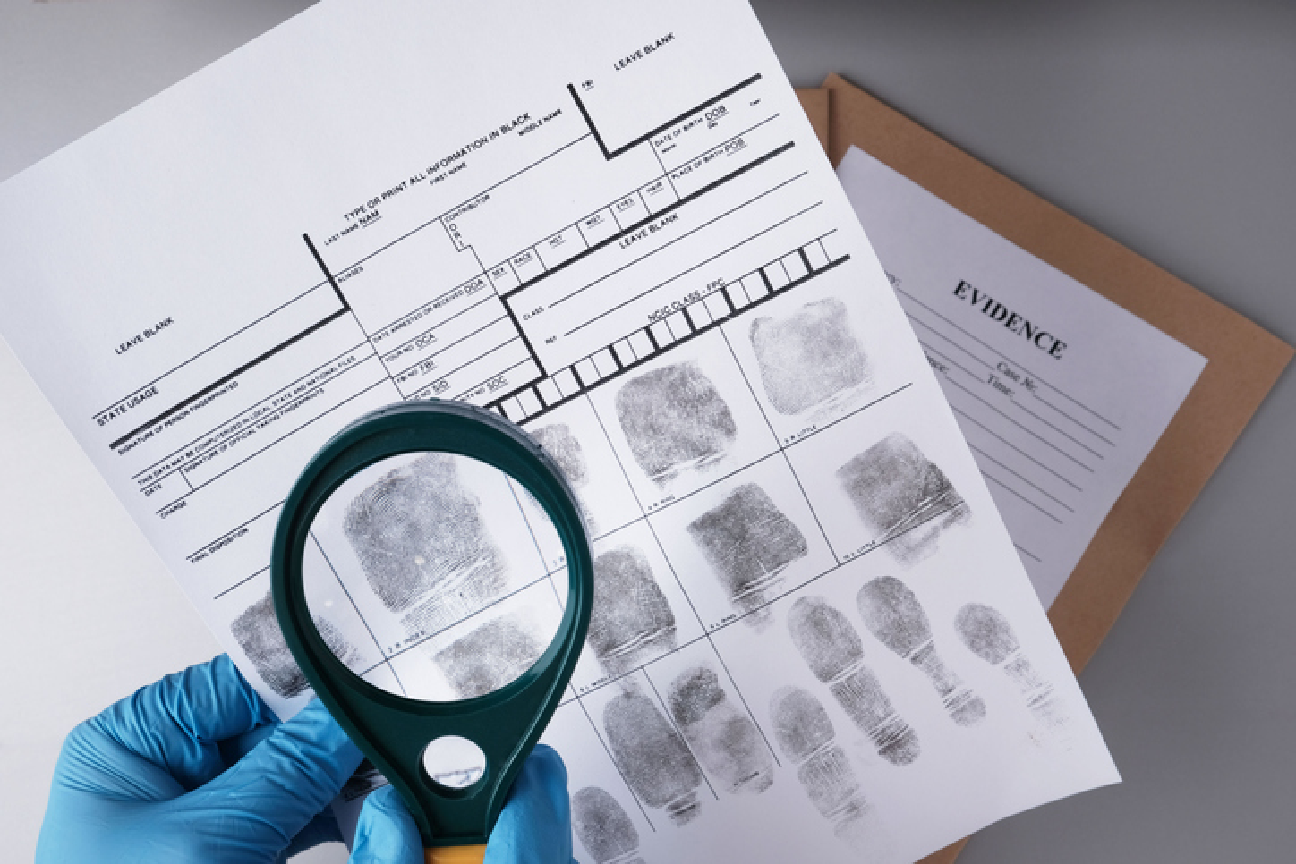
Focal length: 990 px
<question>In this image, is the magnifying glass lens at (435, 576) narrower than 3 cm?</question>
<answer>no</answer>
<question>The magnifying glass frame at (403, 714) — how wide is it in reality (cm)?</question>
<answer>Close to 7 cm.</answer>
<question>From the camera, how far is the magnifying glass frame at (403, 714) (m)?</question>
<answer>0.22 m, roughly.</answer>
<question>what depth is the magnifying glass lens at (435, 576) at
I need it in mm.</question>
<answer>Depth: 236 mm.</answer>
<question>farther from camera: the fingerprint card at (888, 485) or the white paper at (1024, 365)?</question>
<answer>The white paper, by depth.</answer>
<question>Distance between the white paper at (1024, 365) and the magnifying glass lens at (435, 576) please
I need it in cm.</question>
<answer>The distance is about 19 cm.</answer>
